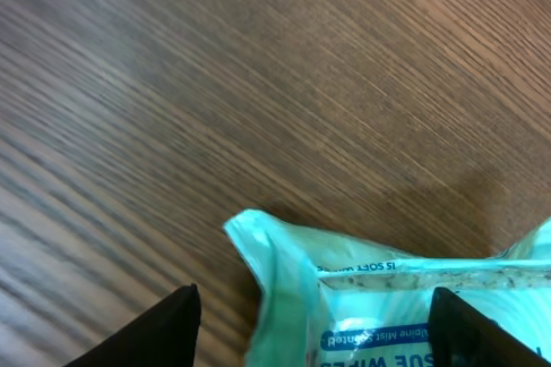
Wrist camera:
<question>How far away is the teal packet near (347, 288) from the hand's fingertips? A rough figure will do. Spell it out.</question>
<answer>Twelve millimetres.</answer>
